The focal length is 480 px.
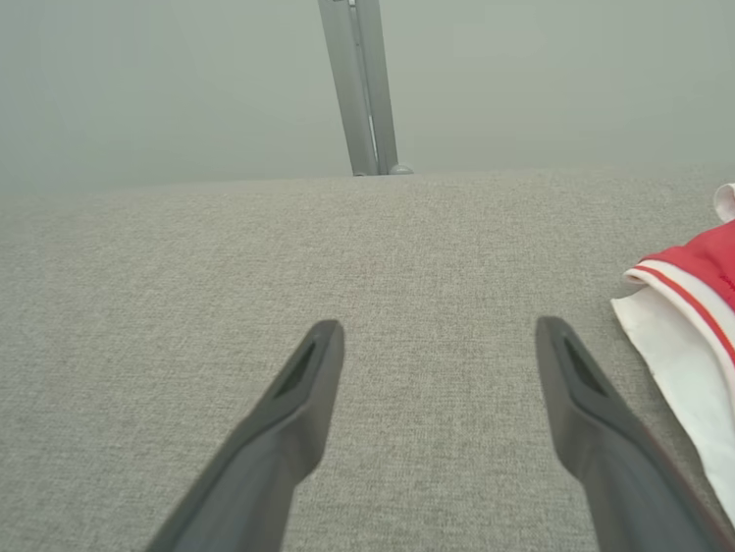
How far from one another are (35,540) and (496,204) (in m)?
0.30

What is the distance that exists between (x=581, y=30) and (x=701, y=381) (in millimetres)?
560

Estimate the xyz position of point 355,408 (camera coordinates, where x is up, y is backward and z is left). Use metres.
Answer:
(-0.057, -0.208, 0.005)

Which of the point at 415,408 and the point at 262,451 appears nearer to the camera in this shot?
the point at 262,451

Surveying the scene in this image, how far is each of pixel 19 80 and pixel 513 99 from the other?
72.2 cm

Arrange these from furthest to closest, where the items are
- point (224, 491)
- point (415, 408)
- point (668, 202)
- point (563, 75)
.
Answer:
point (563, 75) > point (668, 202) > point (415, 408) > point (224, 491)

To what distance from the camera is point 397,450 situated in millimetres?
189

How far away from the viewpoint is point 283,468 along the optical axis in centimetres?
8.0

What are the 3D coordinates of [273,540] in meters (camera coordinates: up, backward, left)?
(-0.040, -0.073, 0.014)

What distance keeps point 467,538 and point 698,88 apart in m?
0.67

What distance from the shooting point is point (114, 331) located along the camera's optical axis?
0.28 metres

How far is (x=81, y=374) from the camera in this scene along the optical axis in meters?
0.25

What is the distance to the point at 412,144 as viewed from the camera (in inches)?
28.52

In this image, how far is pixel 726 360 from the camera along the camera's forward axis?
0.16m

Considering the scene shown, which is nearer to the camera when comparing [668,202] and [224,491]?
[224,491]

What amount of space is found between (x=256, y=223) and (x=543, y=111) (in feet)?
1.55

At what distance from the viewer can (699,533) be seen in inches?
2.26

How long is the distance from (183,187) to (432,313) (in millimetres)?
323

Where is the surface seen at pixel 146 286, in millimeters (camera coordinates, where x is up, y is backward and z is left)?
(-7, -312, 134)

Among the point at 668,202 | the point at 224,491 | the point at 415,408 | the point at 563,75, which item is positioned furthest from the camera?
the point at 563,75

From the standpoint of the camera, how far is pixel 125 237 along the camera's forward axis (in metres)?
0.38

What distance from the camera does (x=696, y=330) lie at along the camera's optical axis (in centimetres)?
17.7

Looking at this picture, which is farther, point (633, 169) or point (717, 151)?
point (717, 151)
